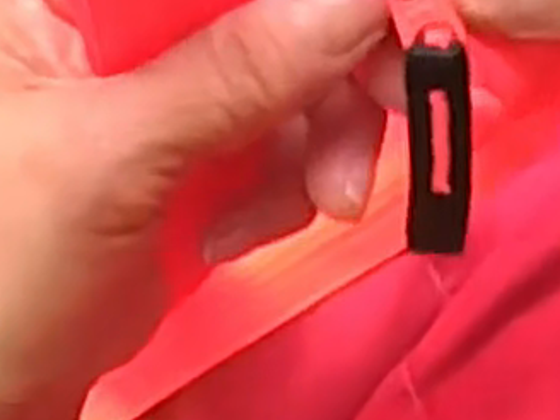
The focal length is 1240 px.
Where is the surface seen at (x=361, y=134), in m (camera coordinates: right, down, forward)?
(0.015, -0.014, 0.231)

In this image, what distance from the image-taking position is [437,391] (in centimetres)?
31.1

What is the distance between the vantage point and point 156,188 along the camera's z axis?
0.21m

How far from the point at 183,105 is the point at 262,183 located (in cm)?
4.3

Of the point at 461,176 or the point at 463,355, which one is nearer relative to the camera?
the point at 461,176

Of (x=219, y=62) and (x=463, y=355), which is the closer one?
(x=219, y=62)

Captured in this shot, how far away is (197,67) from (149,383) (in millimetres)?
185

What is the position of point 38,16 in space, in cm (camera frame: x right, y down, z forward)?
(-4.3, -3.4, 21.7)

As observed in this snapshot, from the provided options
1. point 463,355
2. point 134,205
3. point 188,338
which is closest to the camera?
point 134,205

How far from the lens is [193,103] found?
206mm

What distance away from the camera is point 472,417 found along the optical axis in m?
0.30

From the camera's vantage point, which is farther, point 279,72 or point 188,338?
point 188,338

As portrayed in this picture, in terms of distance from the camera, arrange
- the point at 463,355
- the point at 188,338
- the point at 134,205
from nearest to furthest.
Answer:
1. the point at 134,205
2. the point at 463,355
3. the point at 188,338

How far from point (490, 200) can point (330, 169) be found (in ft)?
0.37

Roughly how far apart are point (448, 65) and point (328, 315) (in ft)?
0.46

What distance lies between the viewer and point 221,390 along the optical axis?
35.6 centimetres

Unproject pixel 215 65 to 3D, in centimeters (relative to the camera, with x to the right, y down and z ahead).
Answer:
(-1.1, -2.4, 20.7)

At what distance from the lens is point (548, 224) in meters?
0.32

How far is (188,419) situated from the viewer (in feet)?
1.20

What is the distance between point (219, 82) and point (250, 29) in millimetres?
11

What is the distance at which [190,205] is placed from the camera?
0.793 ft

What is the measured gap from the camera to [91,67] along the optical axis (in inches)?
8.65

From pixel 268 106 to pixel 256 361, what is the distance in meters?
0.15
